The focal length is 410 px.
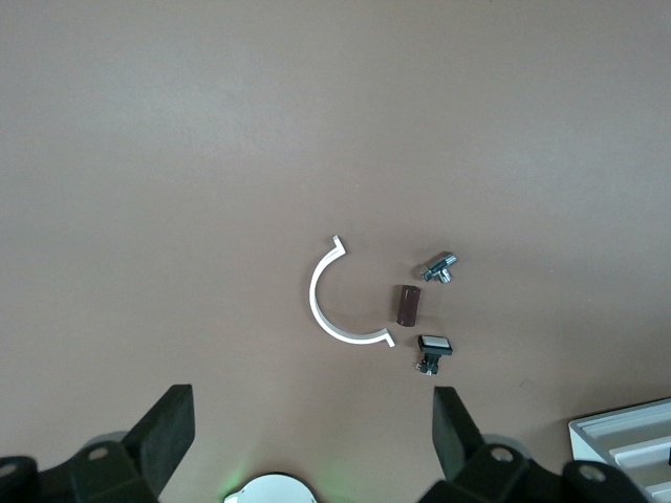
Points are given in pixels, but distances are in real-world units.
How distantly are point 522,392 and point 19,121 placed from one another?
2.983 ft

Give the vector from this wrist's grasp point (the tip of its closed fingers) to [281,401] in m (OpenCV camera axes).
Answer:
(-0.088, 0.188, 0.532)

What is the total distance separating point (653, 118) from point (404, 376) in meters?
0.56

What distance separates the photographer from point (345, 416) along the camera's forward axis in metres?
0.70

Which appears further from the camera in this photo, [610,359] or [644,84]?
[610,359]

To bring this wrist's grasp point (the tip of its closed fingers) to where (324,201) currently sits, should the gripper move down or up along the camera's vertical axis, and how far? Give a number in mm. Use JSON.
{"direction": "up", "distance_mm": 146}

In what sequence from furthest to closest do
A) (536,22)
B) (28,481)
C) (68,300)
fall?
(68,300) → (536,22) → (28,481)

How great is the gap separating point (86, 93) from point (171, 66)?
13.3 cm

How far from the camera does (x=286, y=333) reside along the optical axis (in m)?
0.67

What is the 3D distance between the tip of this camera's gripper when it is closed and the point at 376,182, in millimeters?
495

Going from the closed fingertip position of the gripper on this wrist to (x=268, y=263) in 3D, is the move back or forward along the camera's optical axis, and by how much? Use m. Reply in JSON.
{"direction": "forward", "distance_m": 0.482}

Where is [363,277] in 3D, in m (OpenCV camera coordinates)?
(0.039, 0.034, 0.653)

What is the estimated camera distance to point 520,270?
2.145 feet

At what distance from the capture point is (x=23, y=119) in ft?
1.96

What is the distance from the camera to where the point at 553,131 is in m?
0.61

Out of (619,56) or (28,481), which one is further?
(619,56)

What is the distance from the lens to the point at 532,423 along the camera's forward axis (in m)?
0.71

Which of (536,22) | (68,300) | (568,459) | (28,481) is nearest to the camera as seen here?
(28,481)

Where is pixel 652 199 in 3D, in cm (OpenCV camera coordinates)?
(49.3, -8.9, 63.3)

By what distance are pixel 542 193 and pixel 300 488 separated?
646mm

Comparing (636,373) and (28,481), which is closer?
(28,481)

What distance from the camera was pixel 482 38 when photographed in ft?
1.91

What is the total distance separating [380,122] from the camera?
604mm

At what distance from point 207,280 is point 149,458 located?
1.824ft

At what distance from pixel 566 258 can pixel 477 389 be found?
264 mm

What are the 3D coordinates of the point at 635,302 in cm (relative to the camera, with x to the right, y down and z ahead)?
(49.2, 7.7, 66.8)

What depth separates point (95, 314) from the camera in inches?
25.99
